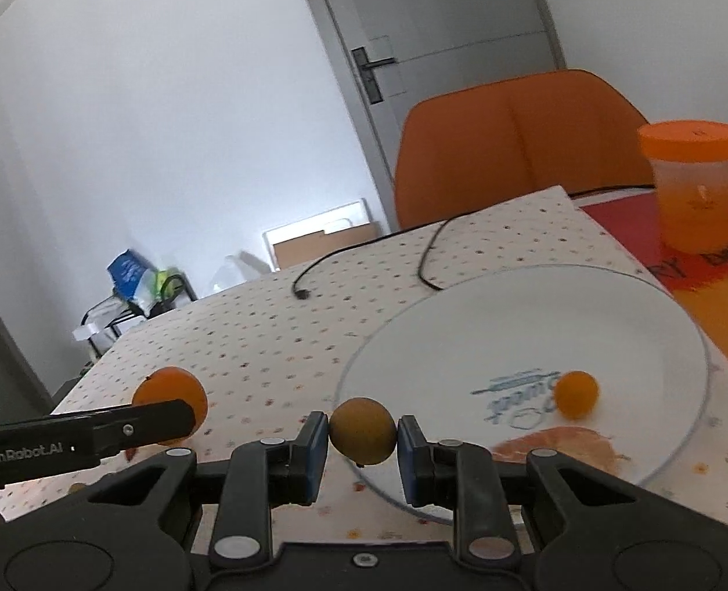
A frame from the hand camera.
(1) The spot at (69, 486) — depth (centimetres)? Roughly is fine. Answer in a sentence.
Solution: The estimated depth of the spot at (69, 486) from the camera is 31 centimetres.
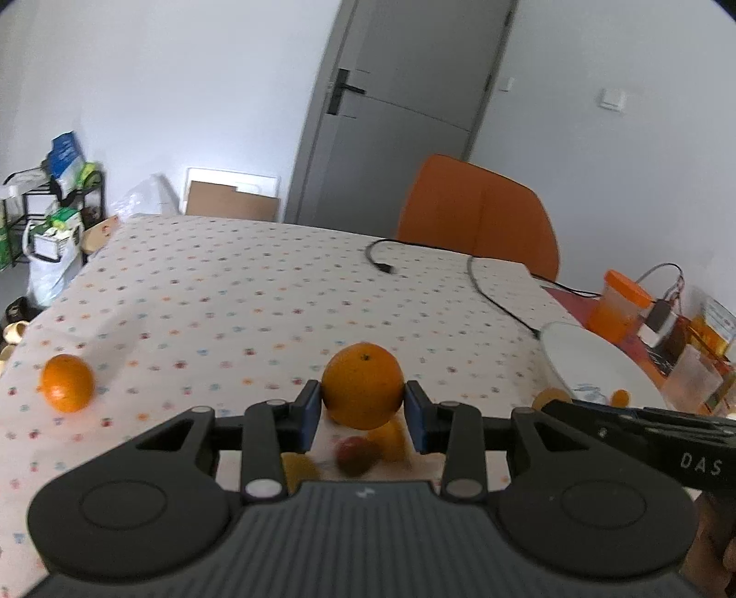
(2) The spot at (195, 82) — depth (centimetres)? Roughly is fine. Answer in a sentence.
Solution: The estimated depth of the spot at (195, 82) from the camera is 118 centimetres.
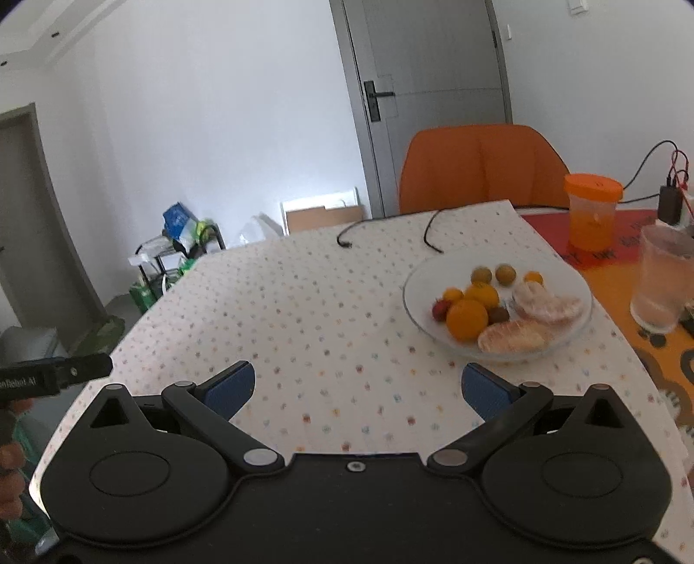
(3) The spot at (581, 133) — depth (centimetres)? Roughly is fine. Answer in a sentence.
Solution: The estimated depth of the spot at (581, 133) from the camera is 90 centimetres.
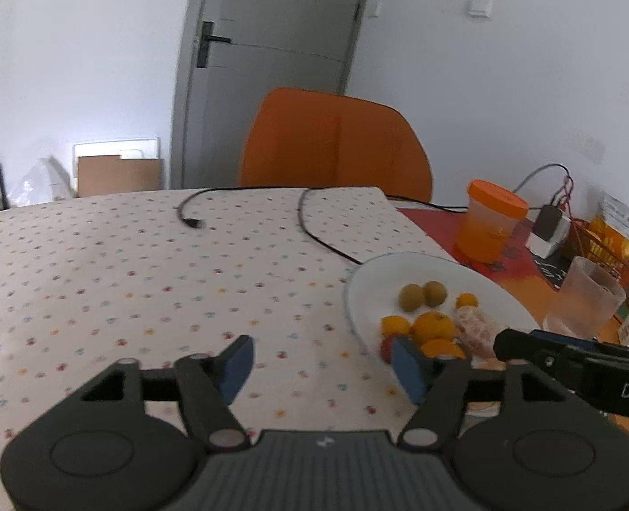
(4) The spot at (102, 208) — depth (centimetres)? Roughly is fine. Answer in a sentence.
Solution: The estimated depth of the spot at (102, 208) from the camera is 39 centimetres.
